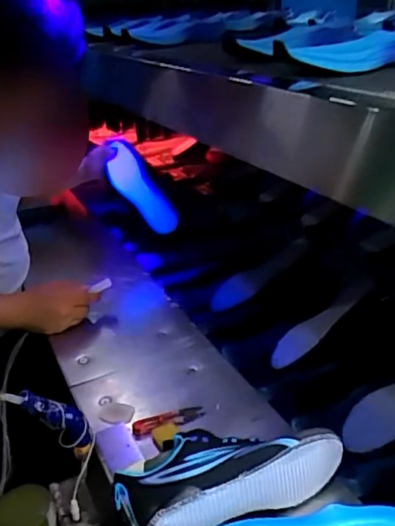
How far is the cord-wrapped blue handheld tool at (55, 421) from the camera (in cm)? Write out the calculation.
Opposite edges: (22, 391), (87, 452)
True size parallel to the image plane ≈ 10.8 cm
Size in pixels = sqrt((87 - 22)^2 + (452 - 391)^2) = 89 px
Focal length ≈ 530 px
Distance = focal length * true size / size in pixels = 530 * 10.8 / 89 = 64.3 cm
